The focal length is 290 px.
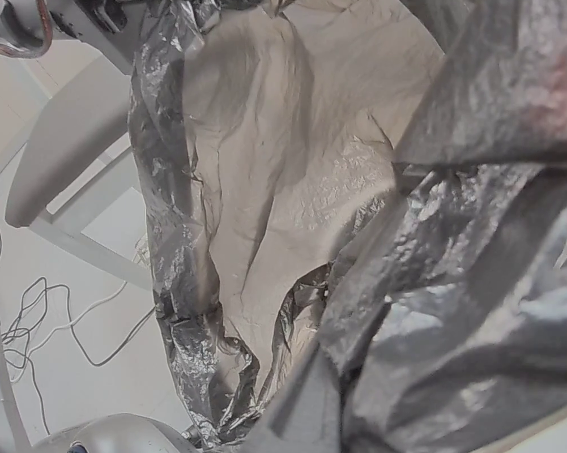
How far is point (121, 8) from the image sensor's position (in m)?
0.110

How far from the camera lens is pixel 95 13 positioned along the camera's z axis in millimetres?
105

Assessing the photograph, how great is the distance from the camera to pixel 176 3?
0.328 feet

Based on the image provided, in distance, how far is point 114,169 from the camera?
33.4 centimetres

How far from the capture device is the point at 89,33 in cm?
11.6
